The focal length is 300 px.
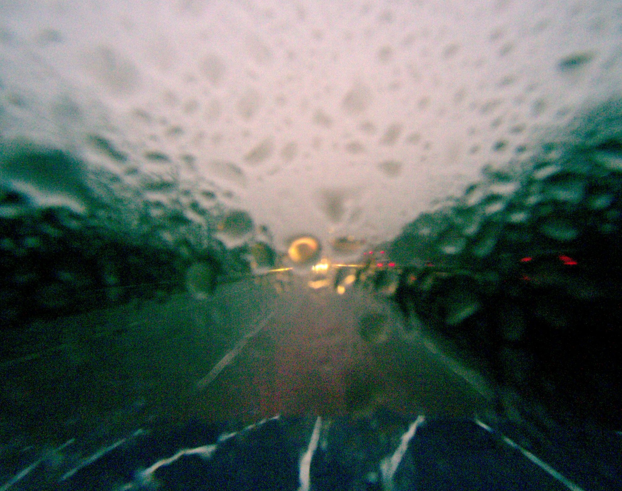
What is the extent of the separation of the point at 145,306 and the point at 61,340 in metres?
6.26

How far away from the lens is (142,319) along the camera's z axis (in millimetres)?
10094

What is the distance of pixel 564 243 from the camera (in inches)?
2094

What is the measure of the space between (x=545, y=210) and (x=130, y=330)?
54.5m

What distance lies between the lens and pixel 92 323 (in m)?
9.83

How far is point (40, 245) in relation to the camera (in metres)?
30.0

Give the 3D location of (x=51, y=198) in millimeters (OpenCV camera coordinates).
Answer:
(-37594, -6598, 45351)

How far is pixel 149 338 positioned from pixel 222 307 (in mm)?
5100

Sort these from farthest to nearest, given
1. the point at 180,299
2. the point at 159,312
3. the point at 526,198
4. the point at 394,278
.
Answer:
the point at 526,198, the point at 180,299, the point at 394,278, the point at 159,312

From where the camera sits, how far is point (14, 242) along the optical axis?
27933 mm

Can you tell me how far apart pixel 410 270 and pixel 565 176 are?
52.1m

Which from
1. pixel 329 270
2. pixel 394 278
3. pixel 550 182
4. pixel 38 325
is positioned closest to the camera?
pixel 329 270

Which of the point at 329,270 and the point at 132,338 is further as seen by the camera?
the point at 132,338

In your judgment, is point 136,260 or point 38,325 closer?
point 38,325

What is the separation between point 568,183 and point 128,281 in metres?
64.9

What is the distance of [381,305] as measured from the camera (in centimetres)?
1108

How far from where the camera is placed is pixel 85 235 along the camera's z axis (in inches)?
1472

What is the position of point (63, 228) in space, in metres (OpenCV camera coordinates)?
(-28.52, -1.79, 35.80)

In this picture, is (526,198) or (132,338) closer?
(132,338)

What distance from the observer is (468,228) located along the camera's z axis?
78.2m

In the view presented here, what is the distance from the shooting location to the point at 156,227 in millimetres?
59597

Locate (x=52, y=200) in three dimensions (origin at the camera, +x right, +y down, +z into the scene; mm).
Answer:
(-37568, -6367, 45353)

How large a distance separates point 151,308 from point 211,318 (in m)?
4.87
